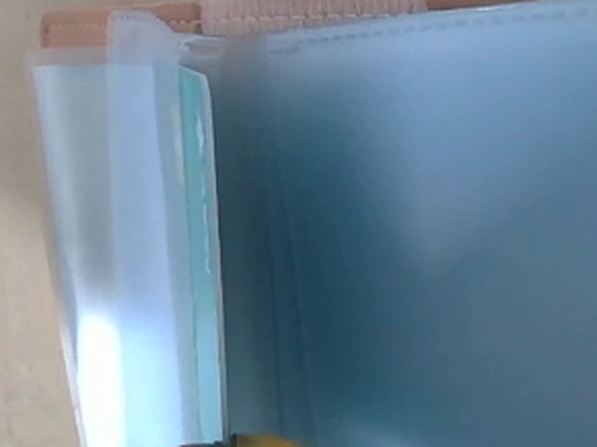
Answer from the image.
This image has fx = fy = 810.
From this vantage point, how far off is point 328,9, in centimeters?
Close to 11.3 cm.

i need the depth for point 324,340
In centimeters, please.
Close to 11.8 cm.

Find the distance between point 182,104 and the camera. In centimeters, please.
About 12.0 cm.

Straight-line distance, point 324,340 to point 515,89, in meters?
Looks like 0.048 m.

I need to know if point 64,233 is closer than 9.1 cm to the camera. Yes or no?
No

